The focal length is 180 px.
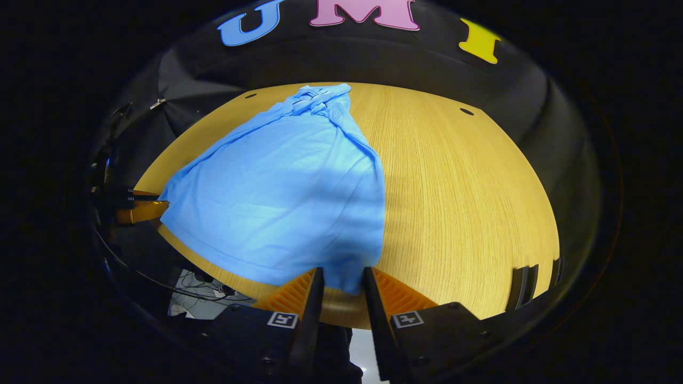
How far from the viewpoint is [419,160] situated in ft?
0.715

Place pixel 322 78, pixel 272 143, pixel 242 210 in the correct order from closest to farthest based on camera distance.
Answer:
pixel 242 210 → pixel 272 143 → pixel 322 78

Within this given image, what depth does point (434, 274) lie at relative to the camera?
4.87 inches

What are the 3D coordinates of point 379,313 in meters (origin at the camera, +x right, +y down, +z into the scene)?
(0.021, 0.074, 0.073)

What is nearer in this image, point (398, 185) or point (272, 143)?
point (398, 185)

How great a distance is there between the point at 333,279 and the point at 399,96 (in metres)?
0.536

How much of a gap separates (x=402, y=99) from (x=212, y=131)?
1.759ft

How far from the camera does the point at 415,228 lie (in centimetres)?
15.5

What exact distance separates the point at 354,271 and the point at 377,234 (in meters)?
0.043

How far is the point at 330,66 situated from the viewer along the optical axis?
47.5 cm

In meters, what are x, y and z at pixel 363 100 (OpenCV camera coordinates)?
(0.055, -0.281, 0.377)

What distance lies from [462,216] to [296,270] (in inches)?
7.24

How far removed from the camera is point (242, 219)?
16.3cm

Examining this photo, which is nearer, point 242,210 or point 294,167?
point 242,210

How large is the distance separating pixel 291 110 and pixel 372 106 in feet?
0.609

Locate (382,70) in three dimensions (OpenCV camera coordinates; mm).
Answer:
(148, -526, 457)

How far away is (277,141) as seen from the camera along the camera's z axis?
0.830ft

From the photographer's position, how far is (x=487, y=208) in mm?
163

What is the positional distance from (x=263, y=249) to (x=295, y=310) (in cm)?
8.8

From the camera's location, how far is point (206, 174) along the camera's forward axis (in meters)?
0.212

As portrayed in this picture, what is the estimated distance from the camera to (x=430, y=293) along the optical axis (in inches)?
4.45

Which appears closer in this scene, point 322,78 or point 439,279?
point 439,279

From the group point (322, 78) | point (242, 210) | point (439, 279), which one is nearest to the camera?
point (439, 279)
